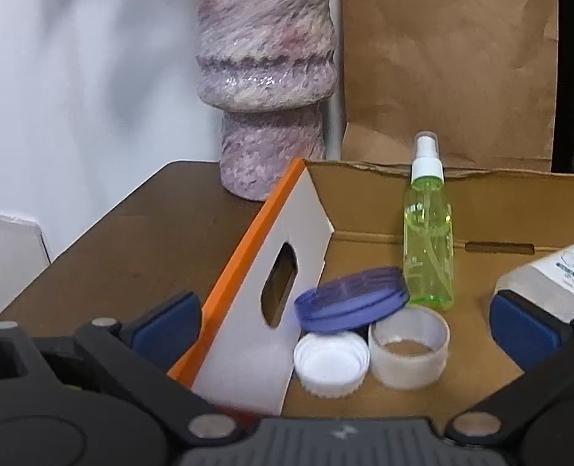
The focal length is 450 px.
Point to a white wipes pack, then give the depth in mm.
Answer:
(572, 285), 221 mm

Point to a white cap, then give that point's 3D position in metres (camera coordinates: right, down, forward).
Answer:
(331, 364), at (0.022, 0.071, 0.236)

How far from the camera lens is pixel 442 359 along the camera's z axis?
226 mm

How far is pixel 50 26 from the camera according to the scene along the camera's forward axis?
0.540 meters

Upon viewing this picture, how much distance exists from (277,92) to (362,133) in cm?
11.0

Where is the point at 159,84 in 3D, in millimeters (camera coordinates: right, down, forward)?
(-166, -182, 535)

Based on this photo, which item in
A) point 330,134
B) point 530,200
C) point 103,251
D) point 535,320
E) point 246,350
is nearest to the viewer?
point 535,320

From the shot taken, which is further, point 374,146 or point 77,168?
point 77,168

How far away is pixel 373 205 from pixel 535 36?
212mm

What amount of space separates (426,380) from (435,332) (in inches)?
1.11

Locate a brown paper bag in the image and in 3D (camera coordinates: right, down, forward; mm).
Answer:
(448, 46), at (140, -164, 356)

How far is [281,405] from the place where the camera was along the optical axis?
9.07 inches

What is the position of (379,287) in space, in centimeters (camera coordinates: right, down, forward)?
(5.1, 3.1, 24.9)

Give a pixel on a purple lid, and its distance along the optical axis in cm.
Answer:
(352, 299), 24.6 cm

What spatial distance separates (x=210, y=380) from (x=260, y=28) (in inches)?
10.89

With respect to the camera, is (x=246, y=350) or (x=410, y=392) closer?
(x=246, y=350)

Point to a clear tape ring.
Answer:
(410,355)

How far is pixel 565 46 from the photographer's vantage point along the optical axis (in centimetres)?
32.6

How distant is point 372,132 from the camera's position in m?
0.428

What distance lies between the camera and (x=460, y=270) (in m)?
0.322

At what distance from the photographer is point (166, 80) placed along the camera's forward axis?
52.9 cm

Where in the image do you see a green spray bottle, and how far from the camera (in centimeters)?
(428, 240), 27.4 centimeters

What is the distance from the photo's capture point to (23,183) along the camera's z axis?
0.710 metres
